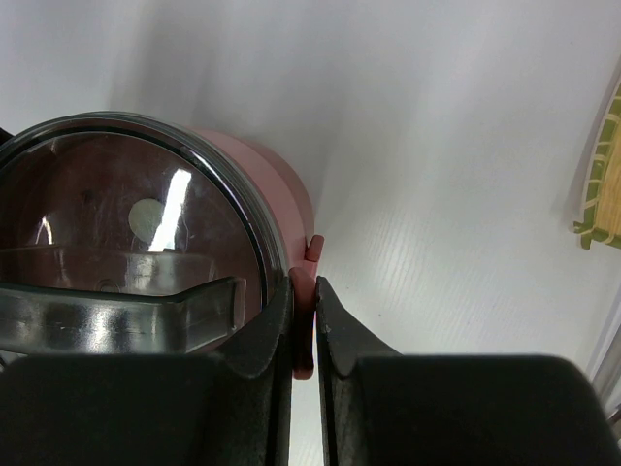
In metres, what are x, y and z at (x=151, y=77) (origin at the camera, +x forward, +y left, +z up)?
(0.317, 0.132, 0.132)

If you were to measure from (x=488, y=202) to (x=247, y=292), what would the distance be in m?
0.233

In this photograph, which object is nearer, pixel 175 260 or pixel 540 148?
pixel 175 260

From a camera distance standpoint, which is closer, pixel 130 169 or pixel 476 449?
pixel 476 449

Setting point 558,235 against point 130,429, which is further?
point 558,235

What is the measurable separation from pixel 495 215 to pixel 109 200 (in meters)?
0.281

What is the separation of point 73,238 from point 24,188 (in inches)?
1.11

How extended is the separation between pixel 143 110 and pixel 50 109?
86 millimetres

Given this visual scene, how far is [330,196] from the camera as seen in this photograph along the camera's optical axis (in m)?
0.321

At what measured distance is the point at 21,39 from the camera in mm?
322

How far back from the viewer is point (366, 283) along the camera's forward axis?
33.2 centimetres

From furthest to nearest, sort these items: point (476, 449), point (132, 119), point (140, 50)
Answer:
point (140, 50) > point (132, 119) > point (476, 449)

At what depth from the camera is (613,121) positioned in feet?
0.915

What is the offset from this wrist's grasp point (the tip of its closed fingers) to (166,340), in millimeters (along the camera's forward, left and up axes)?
(-12, 50, -18)

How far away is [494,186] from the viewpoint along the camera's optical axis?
30.6 centimetres

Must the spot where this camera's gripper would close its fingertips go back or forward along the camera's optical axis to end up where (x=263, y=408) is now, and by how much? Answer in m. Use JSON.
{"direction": "back", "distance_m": 0.100}

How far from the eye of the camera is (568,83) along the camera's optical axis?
0.286 m

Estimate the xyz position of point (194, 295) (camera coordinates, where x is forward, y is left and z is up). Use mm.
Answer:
(140, 42, -23)

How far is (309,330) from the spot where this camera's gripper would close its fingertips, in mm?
24

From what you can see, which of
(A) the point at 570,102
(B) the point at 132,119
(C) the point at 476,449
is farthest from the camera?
(A) the point at 570,102

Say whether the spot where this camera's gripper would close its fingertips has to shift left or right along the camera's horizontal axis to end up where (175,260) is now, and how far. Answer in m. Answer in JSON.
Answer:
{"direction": "left", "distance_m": 0.056}

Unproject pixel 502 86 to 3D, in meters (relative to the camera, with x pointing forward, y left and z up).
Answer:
(0.291, -0.150, 0.114)

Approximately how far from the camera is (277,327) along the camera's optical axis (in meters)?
0.095

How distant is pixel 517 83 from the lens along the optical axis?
0.951 ft

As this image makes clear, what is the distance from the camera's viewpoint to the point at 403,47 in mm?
293

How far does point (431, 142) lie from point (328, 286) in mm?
213

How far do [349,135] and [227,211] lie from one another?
18.3 centimetres
